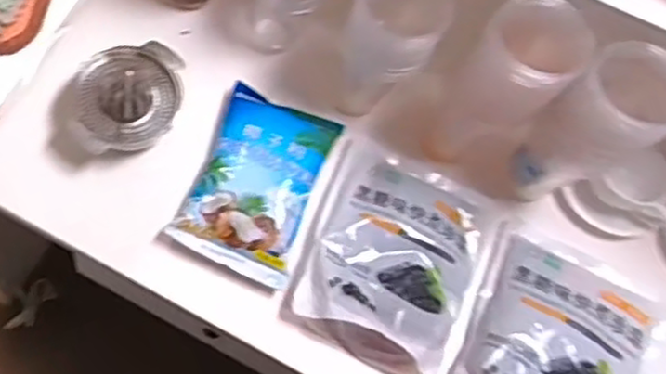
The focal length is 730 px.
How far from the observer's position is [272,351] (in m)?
0.821

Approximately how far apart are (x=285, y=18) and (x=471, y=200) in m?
0.329

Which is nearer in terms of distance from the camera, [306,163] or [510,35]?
[510,35]

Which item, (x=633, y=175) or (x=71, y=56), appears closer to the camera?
(x=71, y=56)

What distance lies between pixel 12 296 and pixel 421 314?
937 millimetres

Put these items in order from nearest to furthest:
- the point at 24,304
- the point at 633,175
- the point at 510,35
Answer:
the point at 510,35 → the point at 633,175 → the point at 24,304

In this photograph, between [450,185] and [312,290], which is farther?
[450,185]

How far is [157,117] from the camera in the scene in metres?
0.852

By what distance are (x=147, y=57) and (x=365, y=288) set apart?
369 millimetres

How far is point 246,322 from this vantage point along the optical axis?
2.691 feet

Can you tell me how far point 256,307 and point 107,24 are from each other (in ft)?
1.338

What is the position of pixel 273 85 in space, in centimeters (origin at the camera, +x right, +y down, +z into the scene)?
(-8.3, -13.9, 100.2)

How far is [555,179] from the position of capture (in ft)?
2.945

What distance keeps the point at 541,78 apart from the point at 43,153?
543 mm

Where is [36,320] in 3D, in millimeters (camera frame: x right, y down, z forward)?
(-617, 285, 1448)

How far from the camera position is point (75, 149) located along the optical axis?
2.715 feet

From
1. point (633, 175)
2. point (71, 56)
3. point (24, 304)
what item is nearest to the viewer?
point (71, 56)

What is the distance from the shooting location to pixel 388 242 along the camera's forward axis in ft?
2.847

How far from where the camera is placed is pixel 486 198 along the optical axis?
3.125ft

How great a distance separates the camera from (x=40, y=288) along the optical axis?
1430mm

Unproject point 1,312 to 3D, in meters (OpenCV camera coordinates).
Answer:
(-0.678, 0.264, 1.407)

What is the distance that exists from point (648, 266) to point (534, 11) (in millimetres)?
390

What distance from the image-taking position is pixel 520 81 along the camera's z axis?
0.782 meters
